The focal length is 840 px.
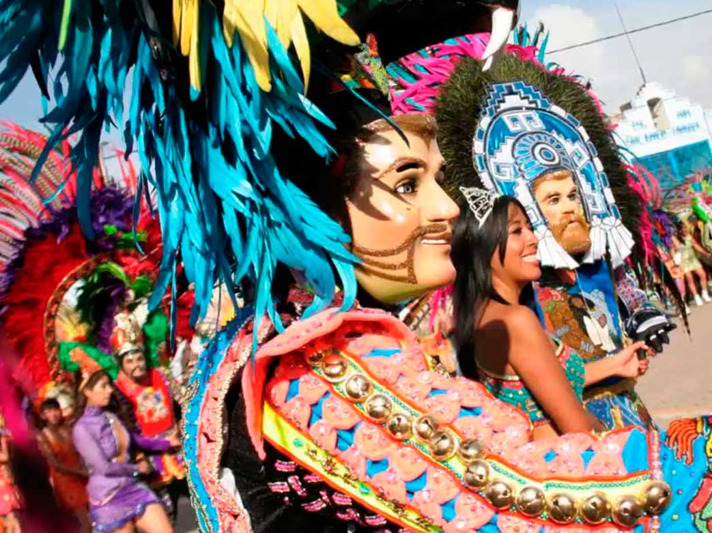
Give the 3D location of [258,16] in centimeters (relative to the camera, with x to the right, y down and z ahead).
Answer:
(-16, -41, 137)

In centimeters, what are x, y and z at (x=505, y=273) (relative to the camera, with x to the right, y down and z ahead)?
(52, 2, 291)

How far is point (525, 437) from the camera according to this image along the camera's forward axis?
4.60 ft

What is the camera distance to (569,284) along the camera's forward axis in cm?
324

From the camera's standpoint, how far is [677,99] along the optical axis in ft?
91.2

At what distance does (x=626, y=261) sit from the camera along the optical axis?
3.64 meters

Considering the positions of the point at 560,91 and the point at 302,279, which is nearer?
the point at 302,279

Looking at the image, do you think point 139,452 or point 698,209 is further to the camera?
point 698,209

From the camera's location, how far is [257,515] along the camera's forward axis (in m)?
1.59

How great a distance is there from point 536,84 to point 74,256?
2.91m

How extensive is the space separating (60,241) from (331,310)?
141 inches

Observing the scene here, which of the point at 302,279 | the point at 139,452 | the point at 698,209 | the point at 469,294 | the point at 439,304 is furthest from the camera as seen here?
the point at 698,209

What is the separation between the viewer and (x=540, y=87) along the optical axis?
3230 millimetres

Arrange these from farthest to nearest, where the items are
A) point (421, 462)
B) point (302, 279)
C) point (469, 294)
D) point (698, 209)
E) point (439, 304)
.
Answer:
point (698, 209)
point (439, 304)
point (469, 294)
point (302, 279)
point (421, 462)

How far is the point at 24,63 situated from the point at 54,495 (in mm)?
781

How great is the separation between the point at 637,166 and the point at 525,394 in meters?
1.98

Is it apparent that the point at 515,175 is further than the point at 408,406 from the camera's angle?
Yes

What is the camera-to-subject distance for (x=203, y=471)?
163 centimetres

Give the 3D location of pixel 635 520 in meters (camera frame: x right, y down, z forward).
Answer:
(0.43, 0.39, 1.29)

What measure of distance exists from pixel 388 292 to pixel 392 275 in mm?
40

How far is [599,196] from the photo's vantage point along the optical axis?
3.29 meters

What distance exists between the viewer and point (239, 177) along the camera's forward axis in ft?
4.79

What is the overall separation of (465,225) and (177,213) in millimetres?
1556
